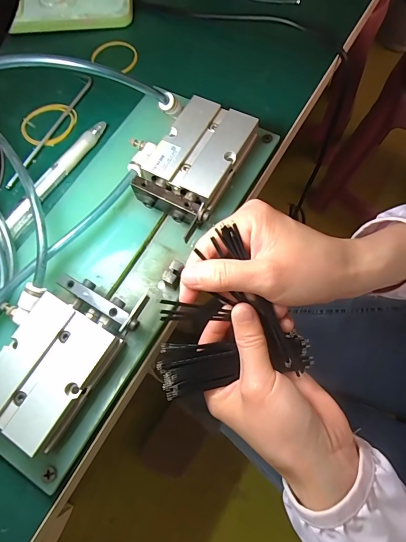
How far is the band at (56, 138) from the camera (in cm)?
29.0
